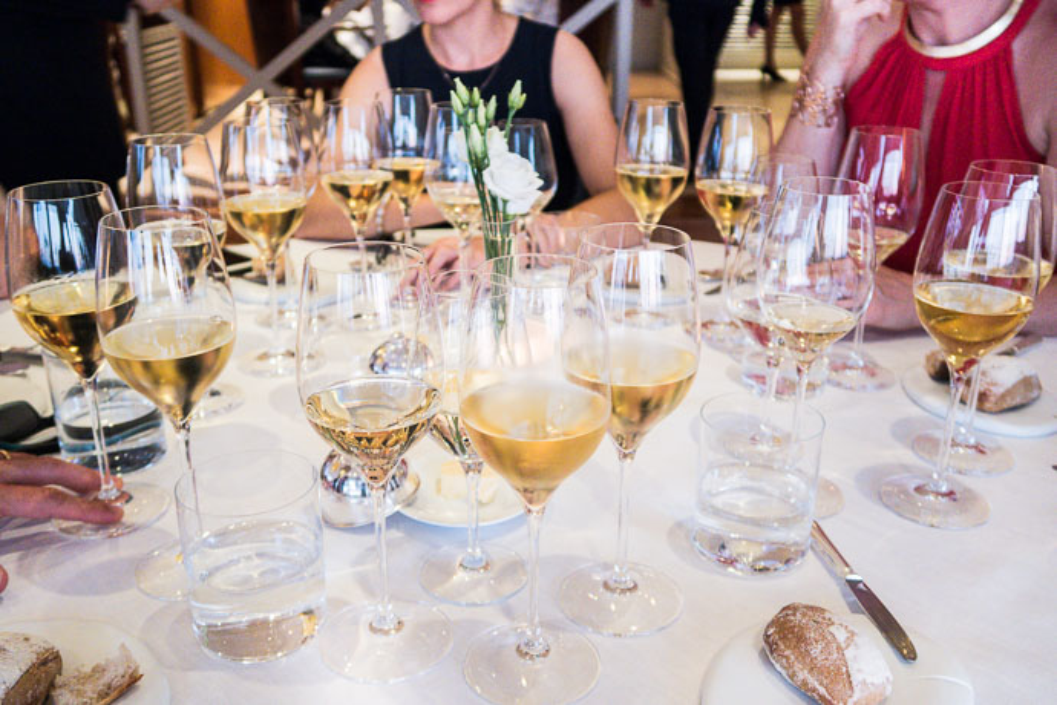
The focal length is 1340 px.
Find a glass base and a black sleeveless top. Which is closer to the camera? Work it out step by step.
Glass base: at (385, 647), depth ≈ 76.7 cm
Black sleeveless top: at (500, 85), depth ≈ 192.2 cm
Depths: 76.7 < 192.2
Closer to the camera: glass base
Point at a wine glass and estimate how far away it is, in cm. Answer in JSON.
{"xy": [374, 423], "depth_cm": 76.6}
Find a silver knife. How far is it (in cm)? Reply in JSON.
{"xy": [864, 595], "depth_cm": 79.5}
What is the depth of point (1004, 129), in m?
1.512
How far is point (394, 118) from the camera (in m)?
1.306
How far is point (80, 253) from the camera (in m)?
0.906
